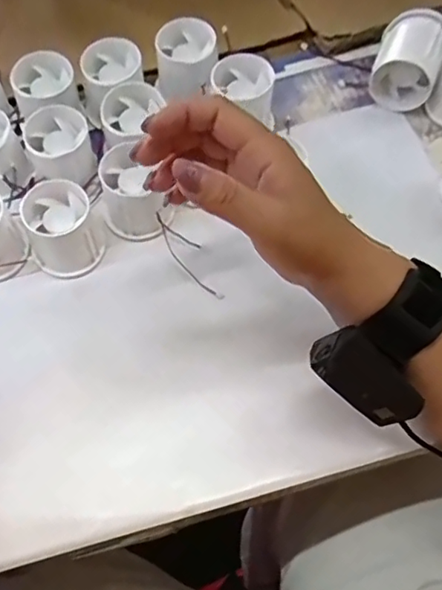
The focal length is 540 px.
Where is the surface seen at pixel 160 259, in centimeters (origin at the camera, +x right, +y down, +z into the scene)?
(-4.9, -2.6, 43.9)

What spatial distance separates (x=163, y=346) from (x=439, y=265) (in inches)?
9.32

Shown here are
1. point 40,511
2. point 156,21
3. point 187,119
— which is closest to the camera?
point 187,119

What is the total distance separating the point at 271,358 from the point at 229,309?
0.165ft

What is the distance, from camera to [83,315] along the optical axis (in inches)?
16.54

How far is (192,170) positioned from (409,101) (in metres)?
0.296

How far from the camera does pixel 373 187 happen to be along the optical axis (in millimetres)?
488

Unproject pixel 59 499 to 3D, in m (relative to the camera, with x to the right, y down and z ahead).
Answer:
(-0.116, 0.146, 0.361)

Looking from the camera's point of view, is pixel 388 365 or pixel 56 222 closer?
pixel 388 365

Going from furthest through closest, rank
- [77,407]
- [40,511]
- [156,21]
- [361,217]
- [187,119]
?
[156,21]
[361,217]
[77,407]
[40,511]
[187,119]

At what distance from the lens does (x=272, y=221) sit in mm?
296

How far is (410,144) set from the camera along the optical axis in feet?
1.612

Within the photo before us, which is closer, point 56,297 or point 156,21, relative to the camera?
point 56,297

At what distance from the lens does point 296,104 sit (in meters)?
0.515

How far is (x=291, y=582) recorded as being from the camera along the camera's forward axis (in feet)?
1.634

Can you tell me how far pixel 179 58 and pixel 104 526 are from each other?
1.263 feet

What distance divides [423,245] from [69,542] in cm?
36.3

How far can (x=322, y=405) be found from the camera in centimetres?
38.2

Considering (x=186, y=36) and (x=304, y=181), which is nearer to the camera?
(x=304, y=181)

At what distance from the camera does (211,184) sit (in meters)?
0.290

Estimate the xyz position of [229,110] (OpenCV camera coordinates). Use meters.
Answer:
(0.003, -0.097, 0.314)

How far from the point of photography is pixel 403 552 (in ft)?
1.489

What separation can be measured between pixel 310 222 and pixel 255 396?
143mm
